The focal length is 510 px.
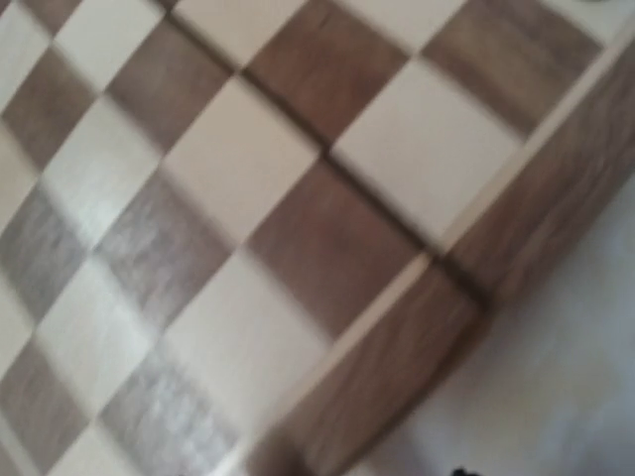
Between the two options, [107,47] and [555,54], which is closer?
[555,54]

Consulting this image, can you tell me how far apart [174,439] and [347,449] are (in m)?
0.041

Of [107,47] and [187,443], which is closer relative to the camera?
[187,443]

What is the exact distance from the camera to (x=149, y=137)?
0.404ft

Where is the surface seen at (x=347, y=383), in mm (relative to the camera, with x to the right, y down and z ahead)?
(7, 30, 102)

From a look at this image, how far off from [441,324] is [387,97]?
50mm

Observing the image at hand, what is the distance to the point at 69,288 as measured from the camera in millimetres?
125

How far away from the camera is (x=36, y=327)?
0.127 metres

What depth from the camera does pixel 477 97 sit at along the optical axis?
0.333 ft

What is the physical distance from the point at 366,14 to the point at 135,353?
0.097 meters

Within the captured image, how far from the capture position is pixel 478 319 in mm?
97

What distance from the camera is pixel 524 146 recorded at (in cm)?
9.8

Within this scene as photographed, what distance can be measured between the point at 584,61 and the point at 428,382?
0.075 metres

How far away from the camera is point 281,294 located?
10.9 cm

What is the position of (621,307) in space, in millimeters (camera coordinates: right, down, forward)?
(75, 17, 111)

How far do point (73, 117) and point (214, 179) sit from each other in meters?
0.050

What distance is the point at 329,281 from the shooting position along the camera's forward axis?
0.348 ft

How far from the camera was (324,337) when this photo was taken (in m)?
0.105

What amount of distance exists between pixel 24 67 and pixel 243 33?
2.96 inches

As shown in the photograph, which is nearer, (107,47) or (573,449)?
(573,449)

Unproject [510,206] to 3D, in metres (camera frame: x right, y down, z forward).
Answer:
(0.040, -0.006, 0.097)
